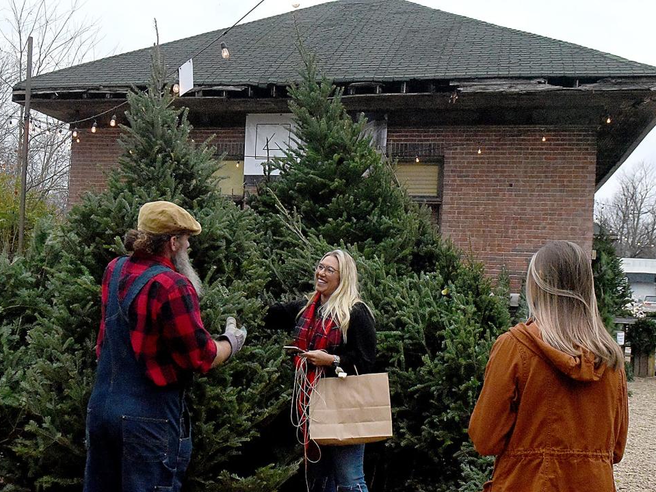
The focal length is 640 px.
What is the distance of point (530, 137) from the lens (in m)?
9.84

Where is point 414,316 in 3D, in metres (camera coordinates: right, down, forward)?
(0.65, 0.53, 4.81)

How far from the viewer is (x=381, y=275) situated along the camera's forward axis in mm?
5234

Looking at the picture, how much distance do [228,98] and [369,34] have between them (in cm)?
383

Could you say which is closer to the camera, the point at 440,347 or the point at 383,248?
the point at 440,347

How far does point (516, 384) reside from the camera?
2.29m

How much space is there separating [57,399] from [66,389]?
0.12 metres

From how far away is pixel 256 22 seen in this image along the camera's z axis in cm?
1481

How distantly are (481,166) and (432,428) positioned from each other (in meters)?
6.25

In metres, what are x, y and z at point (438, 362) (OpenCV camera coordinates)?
(0.78, 0.82, 4.52)

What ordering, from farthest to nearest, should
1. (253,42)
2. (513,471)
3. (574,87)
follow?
(253,42)
(574,87)
(513,471)

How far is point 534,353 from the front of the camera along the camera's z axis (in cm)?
227

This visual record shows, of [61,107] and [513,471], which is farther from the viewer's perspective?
[61,107]

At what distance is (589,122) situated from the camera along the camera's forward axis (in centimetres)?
971

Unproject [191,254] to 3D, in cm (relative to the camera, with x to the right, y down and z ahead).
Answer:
(-86, 5, 400)

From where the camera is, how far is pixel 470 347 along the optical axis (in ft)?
14.7

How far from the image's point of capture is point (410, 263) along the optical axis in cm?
622

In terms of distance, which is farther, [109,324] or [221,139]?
[221,139]

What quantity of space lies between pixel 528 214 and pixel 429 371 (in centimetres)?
583

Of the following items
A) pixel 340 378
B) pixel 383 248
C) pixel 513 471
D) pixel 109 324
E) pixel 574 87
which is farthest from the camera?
pixel 574 87

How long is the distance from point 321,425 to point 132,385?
116cm

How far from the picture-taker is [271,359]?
399 cm

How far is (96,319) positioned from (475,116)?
307 inches
